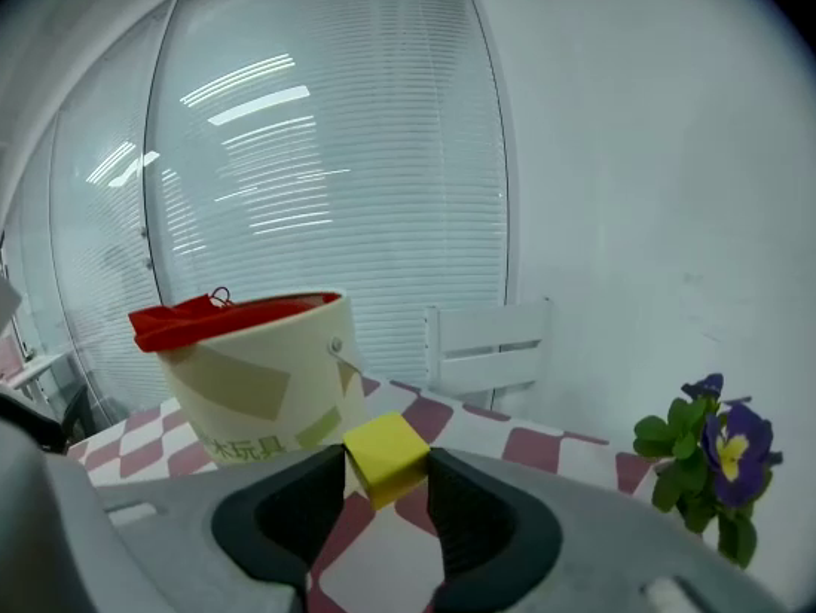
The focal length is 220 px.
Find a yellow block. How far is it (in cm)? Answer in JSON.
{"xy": [387, 457], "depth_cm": 8.6}
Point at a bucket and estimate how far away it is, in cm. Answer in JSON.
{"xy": [253, 378], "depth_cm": 12.1}
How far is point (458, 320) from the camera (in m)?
0.525
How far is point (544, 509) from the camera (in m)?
0.037
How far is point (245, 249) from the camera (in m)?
0.539
